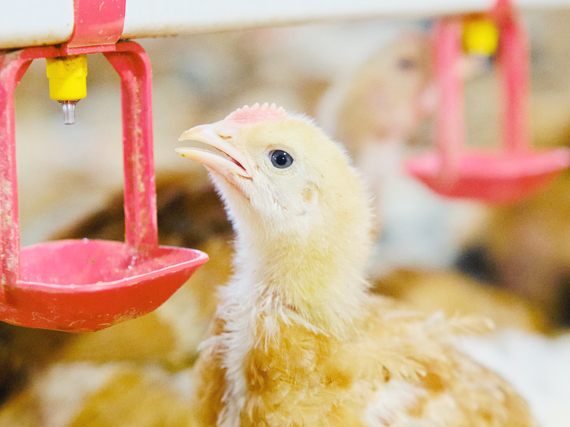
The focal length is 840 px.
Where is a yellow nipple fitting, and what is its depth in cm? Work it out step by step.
Position in the image: (68, 82)
Edges: (66, 56), (69, 124)
Size in the image = sqrt((69 - 66)^2 + (124 - 56)^2) = 68 px
Physical size: about 2.8 cm
Depth = focal length * physical size / size in the image = 840 * 2.8 / 68 = 34.6 cm
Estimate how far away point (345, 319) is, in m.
0.400
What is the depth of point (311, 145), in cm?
38.7
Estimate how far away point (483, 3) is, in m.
0.505
